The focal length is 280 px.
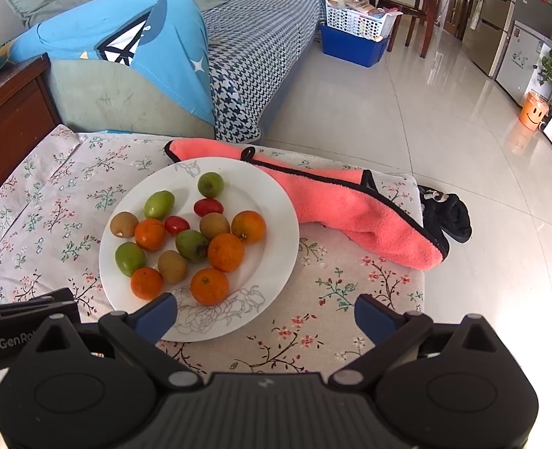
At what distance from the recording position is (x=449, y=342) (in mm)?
64

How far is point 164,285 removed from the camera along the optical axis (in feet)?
0.801

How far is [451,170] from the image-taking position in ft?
2.947

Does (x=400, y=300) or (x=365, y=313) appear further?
(x=400, y=300)

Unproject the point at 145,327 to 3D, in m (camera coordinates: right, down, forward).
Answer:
(-0.048, 0.038, 0.091)

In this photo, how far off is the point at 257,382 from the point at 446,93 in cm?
189.2

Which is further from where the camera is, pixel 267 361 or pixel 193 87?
pixel 193 87

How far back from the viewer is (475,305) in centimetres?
58.7

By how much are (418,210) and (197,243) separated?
0.271m

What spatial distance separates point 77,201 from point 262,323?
0.295 m

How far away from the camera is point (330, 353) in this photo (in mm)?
219

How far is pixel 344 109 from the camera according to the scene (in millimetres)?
1089

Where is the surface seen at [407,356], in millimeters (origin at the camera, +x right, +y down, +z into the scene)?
(37, 36, 66)

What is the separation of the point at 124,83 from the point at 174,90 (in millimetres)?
90

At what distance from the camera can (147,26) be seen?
0.266 meters

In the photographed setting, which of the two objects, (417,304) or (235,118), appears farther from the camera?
(235,118)

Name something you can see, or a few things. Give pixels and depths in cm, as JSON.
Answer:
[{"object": "white plate", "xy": [272, 251], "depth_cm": 25.4}, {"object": "black cloth", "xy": [447, 214], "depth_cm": 66.2}, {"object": "pink towel", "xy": [344, 206], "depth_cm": 26.7}]

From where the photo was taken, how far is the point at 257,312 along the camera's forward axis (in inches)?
8.62
